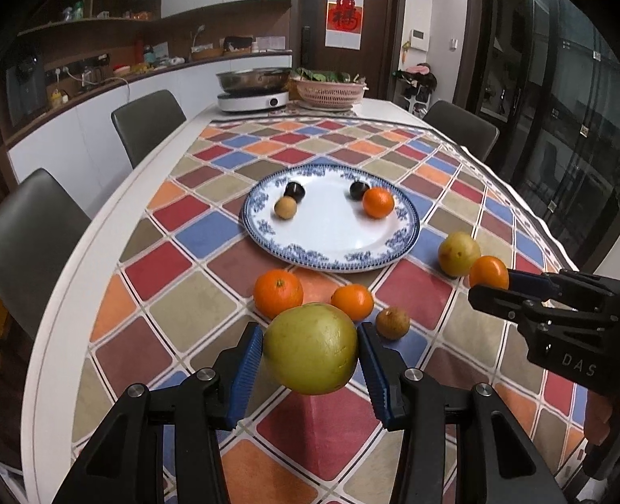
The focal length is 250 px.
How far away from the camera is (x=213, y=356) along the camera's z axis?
6.81 inches

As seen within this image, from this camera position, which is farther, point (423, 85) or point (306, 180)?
point (423, 85)

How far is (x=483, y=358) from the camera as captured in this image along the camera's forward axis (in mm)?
172

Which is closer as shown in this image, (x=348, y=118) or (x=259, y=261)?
(x=259, y=261)

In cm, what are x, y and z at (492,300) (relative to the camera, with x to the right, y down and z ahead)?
(11.5, 2.9, 12.3)

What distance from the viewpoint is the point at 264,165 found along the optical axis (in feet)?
1.327

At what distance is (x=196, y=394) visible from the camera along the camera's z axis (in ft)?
0.207

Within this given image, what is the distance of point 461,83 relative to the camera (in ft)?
4.223

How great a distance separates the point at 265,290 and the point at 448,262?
0.588ft

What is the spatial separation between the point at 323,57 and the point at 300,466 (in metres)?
2.558

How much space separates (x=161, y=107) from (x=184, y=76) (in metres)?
1.106

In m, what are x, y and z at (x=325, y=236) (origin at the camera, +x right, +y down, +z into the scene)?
(0.017, -0.017, 0.273)

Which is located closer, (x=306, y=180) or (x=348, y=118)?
(x=306, y=180)

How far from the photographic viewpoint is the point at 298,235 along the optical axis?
0.271 metres

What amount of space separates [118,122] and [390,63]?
2259mm

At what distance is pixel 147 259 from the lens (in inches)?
9.54

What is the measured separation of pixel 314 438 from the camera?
0.438 feet

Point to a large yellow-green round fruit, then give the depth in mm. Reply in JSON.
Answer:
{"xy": [311, 349], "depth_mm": 96}
